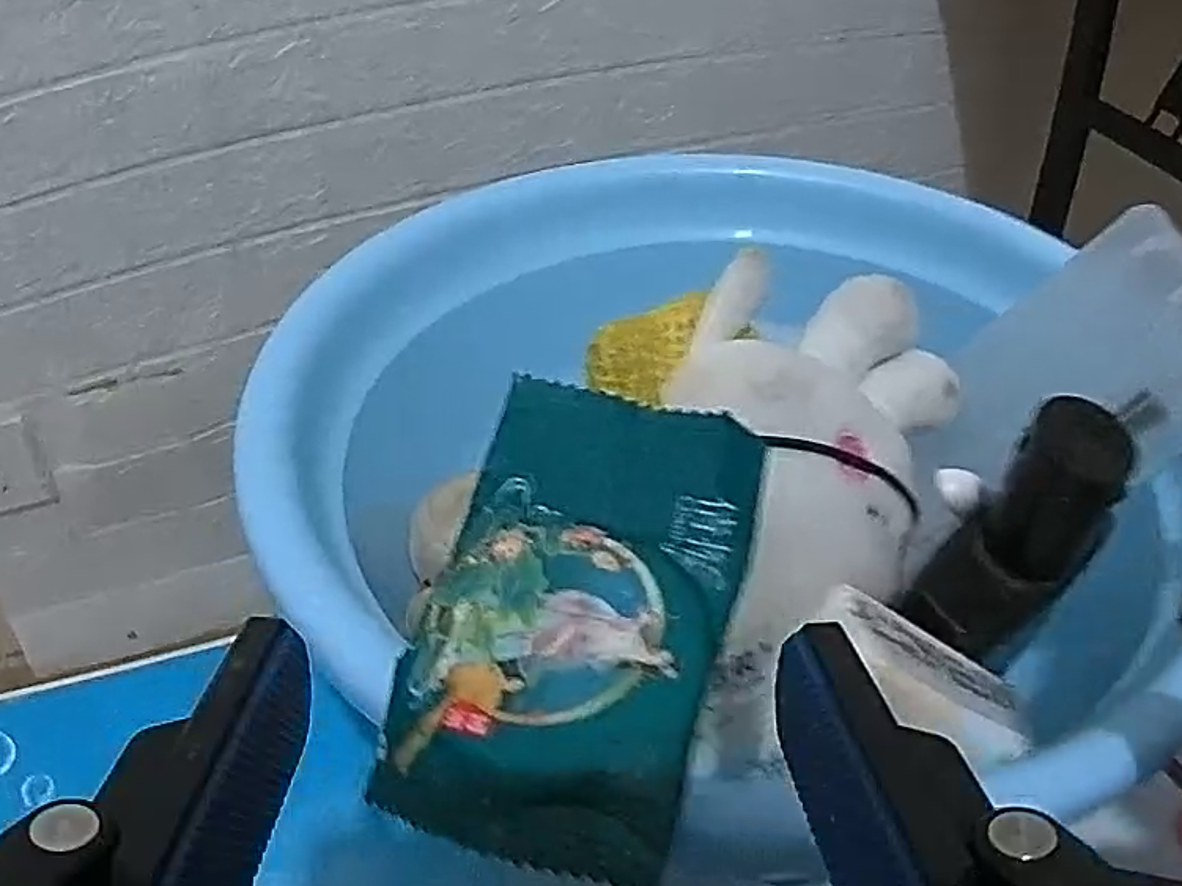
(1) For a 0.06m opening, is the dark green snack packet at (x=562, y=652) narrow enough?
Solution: yes
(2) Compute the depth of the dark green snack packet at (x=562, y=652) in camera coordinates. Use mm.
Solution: 142mm
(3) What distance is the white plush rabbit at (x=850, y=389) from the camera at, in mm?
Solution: 197mm
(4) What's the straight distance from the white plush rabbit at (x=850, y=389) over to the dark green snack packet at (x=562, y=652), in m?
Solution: 0.093m
